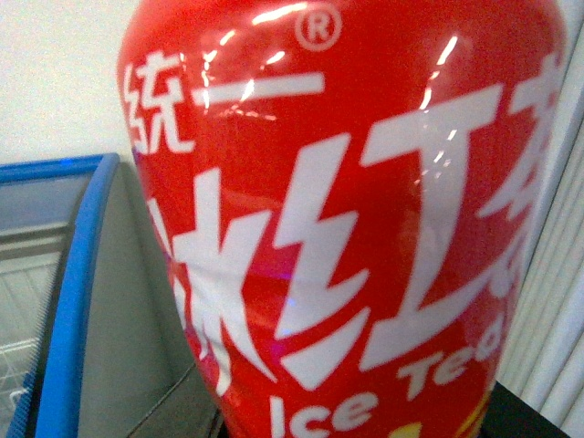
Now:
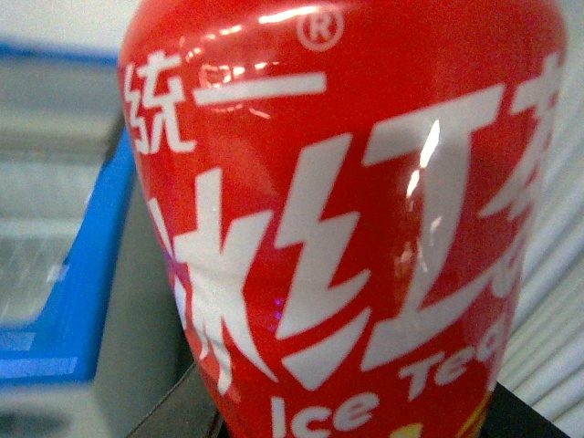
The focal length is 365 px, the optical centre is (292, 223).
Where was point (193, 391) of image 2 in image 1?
on the gripper
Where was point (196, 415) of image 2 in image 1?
on the gripper
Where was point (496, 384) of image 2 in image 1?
on the gripper
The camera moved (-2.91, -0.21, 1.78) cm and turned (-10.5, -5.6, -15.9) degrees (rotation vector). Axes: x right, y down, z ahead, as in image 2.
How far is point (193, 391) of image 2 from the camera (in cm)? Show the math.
In image 1: it moves with the camera, so can't triangulate
Estimated depth ≈ 6.6 cm
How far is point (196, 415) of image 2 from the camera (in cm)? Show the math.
In image 1: it moves with the camera, so can't triangulate
Estimated depth ≈ 6.0 cm
